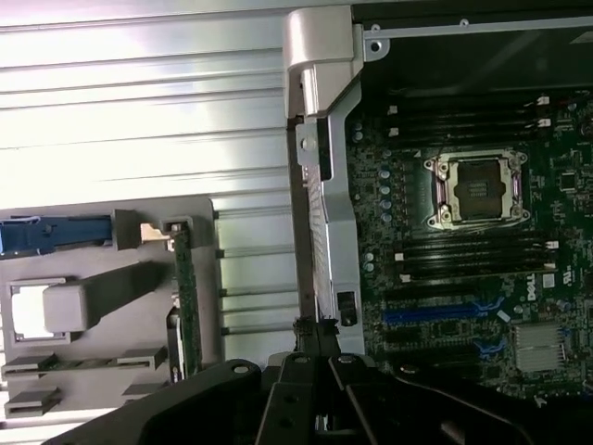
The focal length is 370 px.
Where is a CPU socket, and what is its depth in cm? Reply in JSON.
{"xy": [476, 195], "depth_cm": 35.3}
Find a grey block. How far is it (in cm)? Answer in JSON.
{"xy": [75, 305], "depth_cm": 22.5}
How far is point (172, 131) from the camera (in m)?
0.367
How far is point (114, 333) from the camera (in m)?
0.366
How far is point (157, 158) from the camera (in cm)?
36.8
